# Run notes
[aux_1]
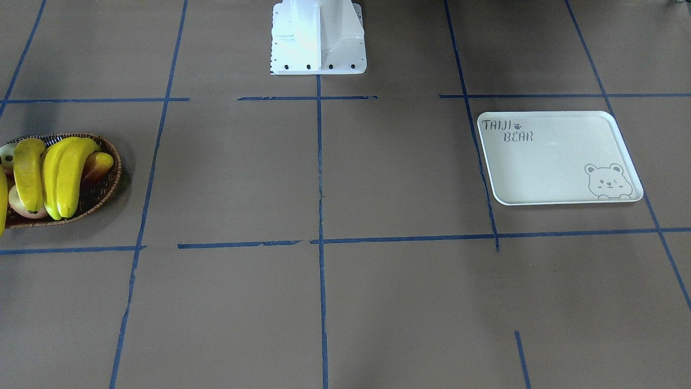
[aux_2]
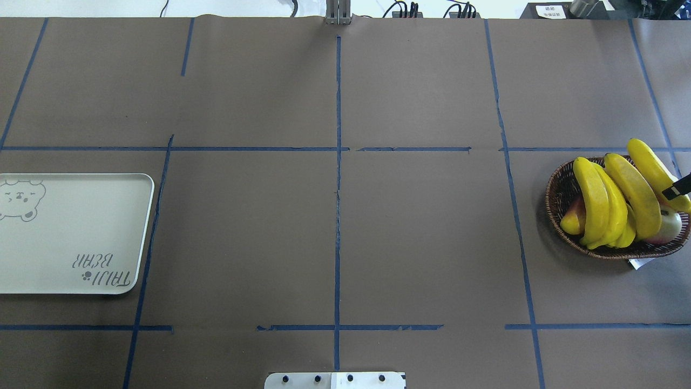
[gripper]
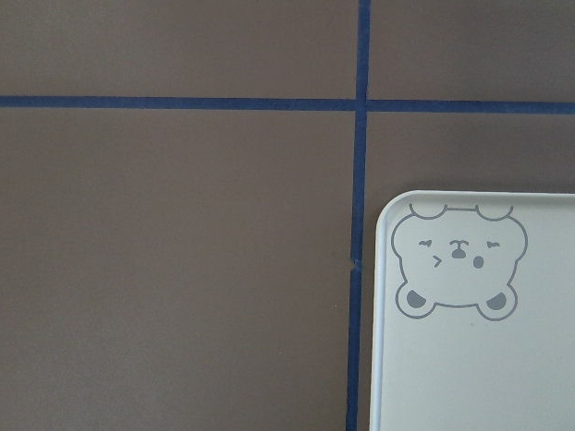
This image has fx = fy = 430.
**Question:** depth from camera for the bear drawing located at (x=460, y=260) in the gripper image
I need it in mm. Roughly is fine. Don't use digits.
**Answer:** Three hundred sixty-six millimetres.

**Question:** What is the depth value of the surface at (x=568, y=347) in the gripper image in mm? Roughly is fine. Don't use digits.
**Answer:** Three hundred sixty-seven millimetres.

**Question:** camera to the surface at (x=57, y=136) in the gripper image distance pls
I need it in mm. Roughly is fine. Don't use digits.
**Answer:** Three hundred seventy-three millimetres.

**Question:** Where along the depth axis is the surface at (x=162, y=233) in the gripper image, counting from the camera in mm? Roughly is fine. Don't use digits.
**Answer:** Three hundred seventy-five millimetres.

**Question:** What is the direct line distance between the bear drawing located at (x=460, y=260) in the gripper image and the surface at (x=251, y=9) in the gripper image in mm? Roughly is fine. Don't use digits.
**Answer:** Two hundred seventy-six millimetres.

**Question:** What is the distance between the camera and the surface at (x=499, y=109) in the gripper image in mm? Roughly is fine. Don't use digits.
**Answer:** Three hundred fifty-eight millimetres.

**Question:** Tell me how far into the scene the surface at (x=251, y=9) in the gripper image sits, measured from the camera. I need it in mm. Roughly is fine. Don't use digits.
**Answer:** Three hundred sixty millimetres.

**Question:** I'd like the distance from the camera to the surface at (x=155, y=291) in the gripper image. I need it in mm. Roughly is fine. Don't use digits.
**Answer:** Three hundred seventy-nine millimetres.

